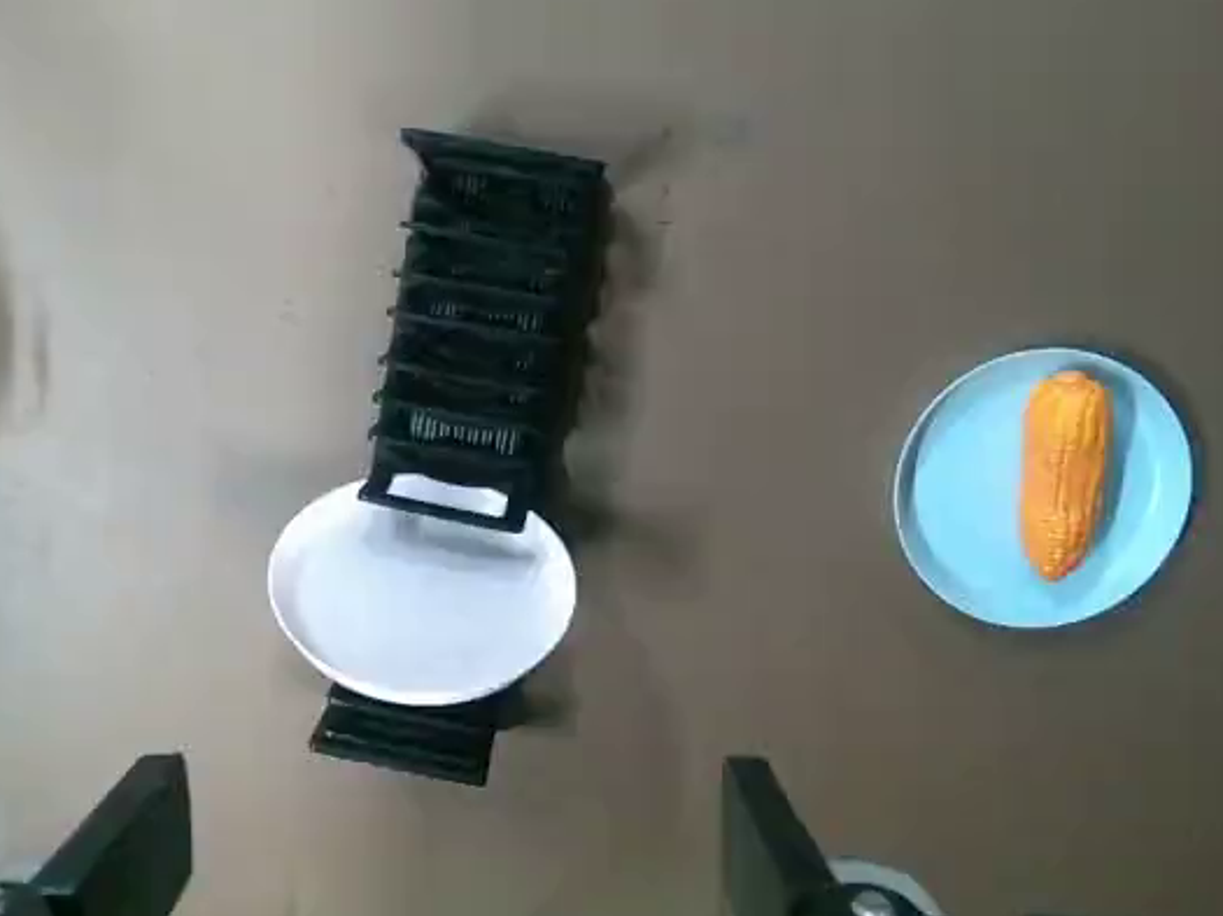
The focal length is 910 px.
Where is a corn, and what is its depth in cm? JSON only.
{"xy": [1063, 467], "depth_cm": 56.4}
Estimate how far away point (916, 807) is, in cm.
65.1
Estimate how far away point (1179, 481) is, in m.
0.582
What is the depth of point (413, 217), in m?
0.571
